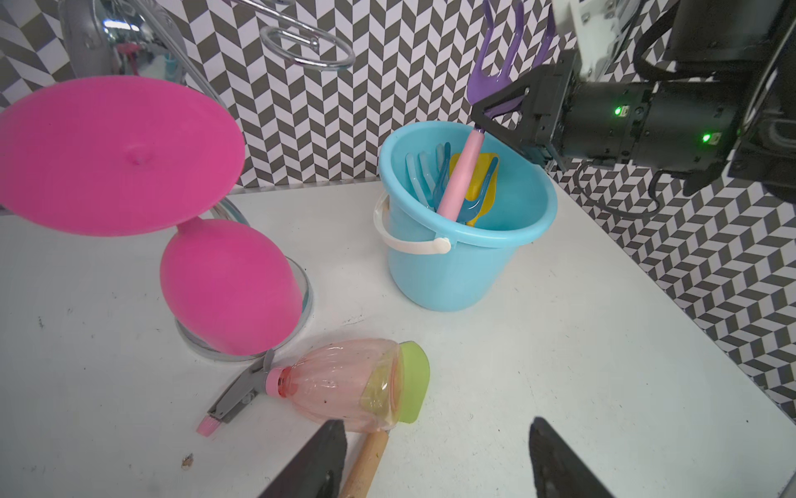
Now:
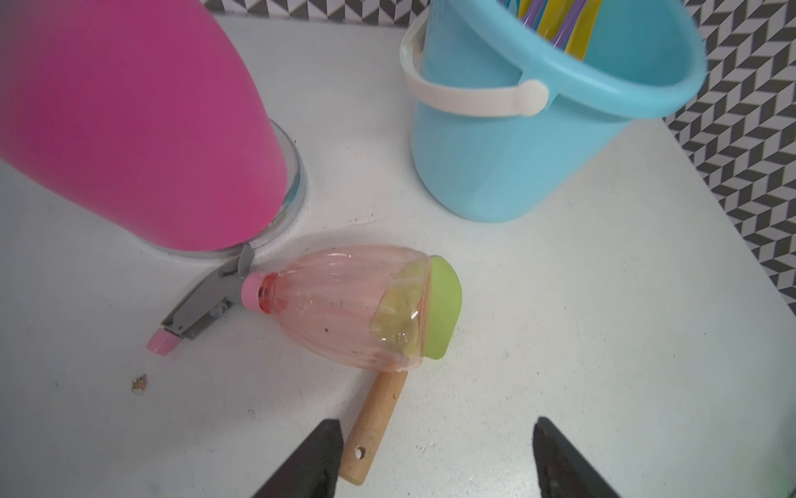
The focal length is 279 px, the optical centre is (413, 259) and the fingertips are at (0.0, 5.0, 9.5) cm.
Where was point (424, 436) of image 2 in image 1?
[404, 492]
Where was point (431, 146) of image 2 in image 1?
[398, 265]
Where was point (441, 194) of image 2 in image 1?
[412, 295]
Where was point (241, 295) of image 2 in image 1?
[265, 385]
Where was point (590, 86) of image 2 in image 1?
[472, 237]
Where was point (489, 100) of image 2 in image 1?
[420, 247]
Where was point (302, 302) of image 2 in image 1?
[309, 386]
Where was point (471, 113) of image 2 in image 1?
[413, 253]
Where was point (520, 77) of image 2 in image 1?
[435, 235]
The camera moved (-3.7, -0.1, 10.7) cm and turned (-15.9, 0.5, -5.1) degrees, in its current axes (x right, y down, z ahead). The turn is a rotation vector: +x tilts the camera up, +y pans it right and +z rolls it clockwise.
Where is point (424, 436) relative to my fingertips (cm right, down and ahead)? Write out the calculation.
Same point in image 1: (404, 492)
Lens distortion: small, but non-square pixels can throw off triangulation
Depth by eye ≈ 23.2 cm
Right of the camera ≈ 0.9 cm
Down from the camera ≈ 13.8 cm
Offset = (right, down, depth) - fingertips = (0.9, 13.8, 23.2) - (0.0, 5.0, 9.5) = (0.9, 8.8, 13.7) cm
Between the fingers? no
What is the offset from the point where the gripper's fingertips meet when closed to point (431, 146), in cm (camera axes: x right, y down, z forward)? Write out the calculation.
Same point in image 1: (398, 265)
Lens distortion: small, but non-square pixels can throw off triangulation
Depth by eye ≈ 25.7 cm
Right of the camera ≈ 1.7 cm
Down from the camera ≈ -9.8 cm
Offset = (right, down, depth) - fingertips = (1.7, -9.8, 25.7) - (0.0, 5.0, 9.5) = (1.7, -14.8, 16.2) cm
Between the fingers? no
